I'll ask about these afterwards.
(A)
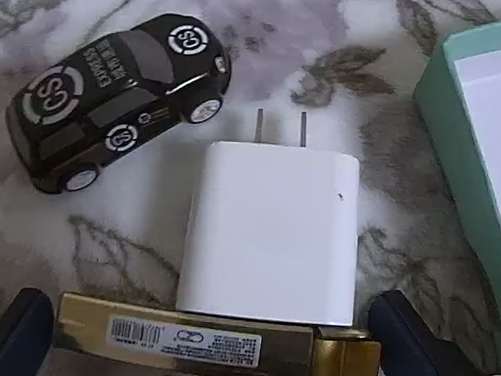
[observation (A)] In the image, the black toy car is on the left.
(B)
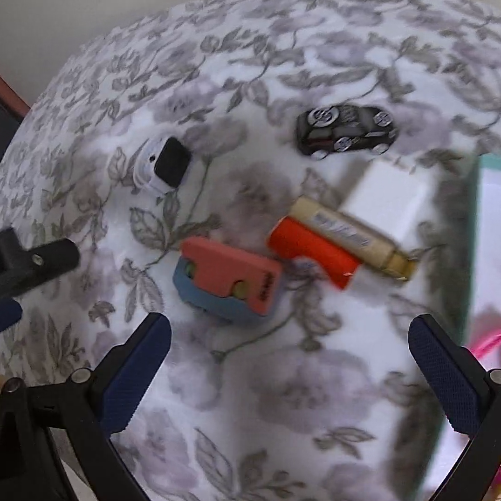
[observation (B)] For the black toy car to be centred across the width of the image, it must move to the left.
